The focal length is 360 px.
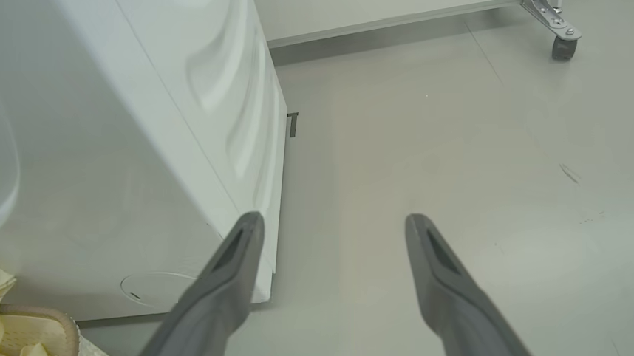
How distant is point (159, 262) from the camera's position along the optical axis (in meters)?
0.351

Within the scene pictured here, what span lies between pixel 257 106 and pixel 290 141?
17.6 centimetres

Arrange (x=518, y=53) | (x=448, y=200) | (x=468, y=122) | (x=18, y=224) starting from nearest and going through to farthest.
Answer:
1. (x=18, y=224)
2. (x=448, y=200)
3. (x=468, y=122)
4. (x=518, y=53)

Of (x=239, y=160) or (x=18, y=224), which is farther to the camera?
(x=239, y=160)

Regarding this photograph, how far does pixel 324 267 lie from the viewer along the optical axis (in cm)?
47.2

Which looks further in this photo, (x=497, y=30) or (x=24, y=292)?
(x=497, y=30)

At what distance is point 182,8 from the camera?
309 mm

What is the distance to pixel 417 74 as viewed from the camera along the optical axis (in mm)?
736

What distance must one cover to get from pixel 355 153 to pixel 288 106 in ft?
0.683

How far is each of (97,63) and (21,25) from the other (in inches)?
1.47

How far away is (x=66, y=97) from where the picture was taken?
0.701ft

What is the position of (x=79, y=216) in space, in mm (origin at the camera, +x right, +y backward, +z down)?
(-194, -294, 32)

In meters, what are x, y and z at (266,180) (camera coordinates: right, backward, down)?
(-0.069, -0.494, 0.003)

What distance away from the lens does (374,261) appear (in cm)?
46.5

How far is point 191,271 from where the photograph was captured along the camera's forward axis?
364mm

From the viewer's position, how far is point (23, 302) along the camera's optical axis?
404 millimetres

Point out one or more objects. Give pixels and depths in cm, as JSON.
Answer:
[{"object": "caster", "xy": [561, 47], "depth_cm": 66.2}]

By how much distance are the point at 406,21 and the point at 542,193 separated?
18.02 inches
